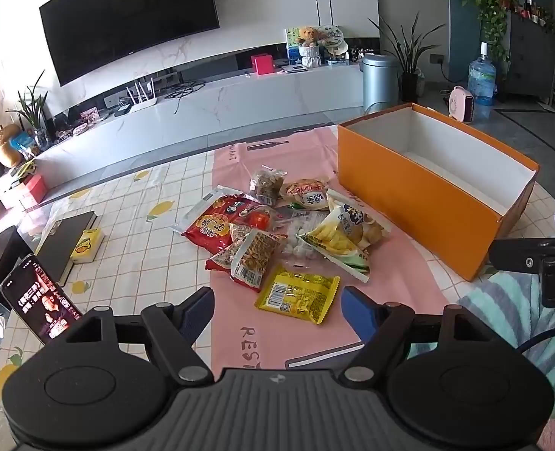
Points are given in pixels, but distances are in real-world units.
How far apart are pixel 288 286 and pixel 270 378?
284 mm

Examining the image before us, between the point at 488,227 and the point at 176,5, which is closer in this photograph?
the point at 488,227

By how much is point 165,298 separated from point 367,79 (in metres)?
1.787

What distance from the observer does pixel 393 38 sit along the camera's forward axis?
170.5cm

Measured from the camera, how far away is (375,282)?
0.341 m

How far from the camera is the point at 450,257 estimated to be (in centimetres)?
33.0

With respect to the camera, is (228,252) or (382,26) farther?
(382,26)

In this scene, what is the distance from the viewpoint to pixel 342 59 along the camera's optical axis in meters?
1.727

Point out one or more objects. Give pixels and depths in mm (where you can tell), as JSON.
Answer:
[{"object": "small yellow box", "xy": [85, 246], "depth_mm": 441}, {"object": "striped cloth", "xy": [511, 312]}, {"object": "pink sheet", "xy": [390, 290], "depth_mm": 328}, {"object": "chips bag", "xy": [348, 231], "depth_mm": 353}, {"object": "yellow packet", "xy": [299, 293], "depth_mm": 331}, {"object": "phone", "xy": [40, 305], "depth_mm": 240}]

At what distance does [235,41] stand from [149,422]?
2059 mm

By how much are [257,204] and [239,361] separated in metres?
0.258

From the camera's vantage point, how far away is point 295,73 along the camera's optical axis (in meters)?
1.638

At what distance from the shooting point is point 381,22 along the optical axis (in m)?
1.647

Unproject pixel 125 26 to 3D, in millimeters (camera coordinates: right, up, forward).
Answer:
(-972, 1276, 1273)

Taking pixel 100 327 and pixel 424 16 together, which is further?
pixel 424 16

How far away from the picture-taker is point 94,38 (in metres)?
1.248

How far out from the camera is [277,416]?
0.155 feet

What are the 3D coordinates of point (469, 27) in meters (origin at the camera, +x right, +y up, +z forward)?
(1.772, 1.818, 1.645)
